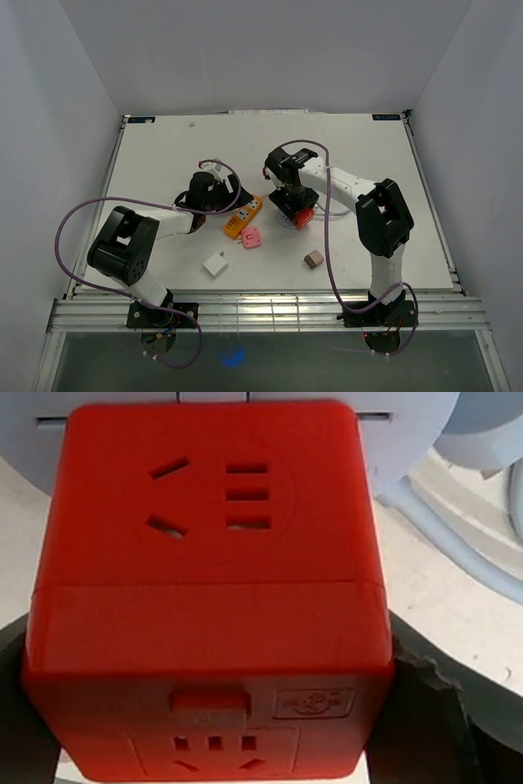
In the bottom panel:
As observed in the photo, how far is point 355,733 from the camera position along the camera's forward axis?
0.126 metres

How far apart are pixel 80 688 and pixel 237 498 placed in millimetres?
42

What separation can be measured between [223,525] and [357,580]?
0.97 inches

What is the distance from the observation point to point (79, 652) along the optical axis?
0.339 feet

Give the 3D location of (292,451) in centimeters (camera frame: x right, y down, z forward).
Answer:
(0.6, -2.5, 12.2)

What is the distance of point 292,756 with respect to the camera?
0.441 ft

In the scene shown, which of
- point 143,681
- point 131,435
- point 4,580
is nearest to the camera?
point 143,681

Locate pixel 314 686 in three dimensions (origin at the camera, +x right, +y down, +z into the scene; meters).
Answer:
(0.008, 0.015, 0.107)

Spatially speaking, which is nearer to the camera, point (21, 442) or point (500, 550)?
point (21, 442)

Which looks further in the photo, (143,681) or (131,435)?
(131,435)

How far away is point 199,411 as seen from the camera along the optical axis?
12.7 cm

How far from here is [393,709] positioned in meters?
0.112

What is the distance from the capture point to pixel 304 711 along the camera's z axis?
0.116 metres

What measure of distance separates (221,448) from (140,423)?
17 millimetres

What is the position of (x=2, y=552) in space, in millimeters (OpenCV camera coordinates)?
(-81, -11, 206)

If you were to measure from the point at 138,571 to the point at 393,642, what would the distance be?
44 millimetres

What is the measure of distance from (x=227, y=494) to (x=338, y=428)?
26 millimetres

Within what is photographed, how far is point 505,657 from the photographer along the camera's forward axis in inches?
11.58

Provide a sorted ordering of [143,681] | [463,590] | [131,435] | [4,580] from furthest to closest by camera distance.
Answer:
1. [463,590]
2. [4,580]
3. [131,435]
4. [143,681]

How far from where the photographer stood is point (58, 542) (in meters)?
0.113

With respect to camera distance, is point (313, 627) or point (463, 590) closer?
point (313, 627)

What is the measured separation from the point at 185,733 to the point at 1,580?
0.123 m

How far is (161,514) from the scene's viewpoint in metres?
0.115
